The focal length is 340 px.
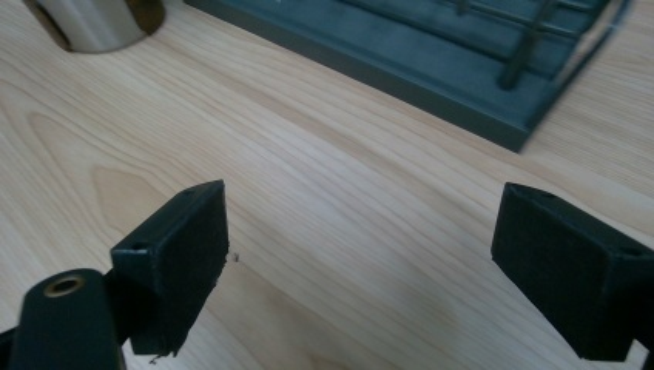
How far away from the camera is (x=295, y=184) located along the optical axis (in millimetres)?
146

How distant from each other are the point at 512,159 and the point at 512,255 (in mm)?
80

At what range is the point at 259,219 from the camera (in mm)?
137

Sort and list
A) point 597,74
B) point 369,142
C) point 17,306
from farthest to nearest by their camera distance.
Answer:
1. point 597,74
2. point 369,142
3. point 17,306

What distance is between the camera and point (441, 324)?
11.4cm

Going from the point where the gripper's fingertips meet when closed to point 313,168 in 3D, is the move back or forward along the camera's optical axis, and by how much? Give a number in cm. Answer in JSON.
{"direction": "forward", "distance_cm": 3.8}

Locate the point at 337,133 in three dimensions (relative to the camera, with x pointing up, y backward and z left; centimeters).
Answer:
(2.5, -16.1, -0.5)

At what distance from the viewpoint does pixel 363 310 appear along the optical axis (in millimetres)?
117

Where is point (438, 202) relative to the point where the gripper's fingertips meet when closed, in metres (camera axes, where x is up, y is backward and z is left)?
(-0.001, -0.027, -0.038)

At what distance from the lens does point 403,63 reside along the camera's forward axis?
16.4 cm

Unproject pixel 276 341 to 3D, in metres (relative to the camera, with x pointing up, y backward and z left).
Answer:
(-0.053, -0.112, 0.017)

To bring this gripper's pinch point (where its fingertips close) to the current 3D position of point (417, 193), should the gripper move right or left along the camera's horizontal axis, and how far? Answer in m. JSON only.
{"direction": "right", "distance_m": 0.030}

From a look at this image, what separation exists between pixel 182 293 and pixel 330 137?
0.106 metres

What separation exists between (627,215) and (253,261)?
149mm

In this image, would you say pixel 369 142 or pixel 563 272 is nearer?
pixel 563 272

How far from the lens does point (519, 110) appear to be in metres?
0.146

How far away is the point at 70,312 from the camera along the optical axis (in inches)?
2.06

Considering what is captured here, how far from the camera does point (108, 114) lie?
17.1cm

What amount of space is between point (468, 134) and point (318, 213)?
0.267 ft

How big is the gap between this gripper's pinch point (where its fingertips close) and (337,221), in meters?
0.025

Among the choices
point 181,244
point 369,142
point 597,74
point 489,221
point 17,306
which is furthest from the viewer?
point 597,74

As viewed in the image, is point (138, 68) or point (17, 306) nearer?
point (17, 306)

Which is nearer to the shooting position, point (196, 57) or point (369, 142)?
point (369, 142)

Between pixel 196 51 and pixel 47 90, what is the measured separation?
0.272ft

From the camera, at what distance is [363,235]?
13.3 centimetres

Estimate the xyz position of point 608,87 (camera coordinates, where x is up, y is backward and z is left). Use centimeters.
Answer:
(5.1, -17.3, -14.6)

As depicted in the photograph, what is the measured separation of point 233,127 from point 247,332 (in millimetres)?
96
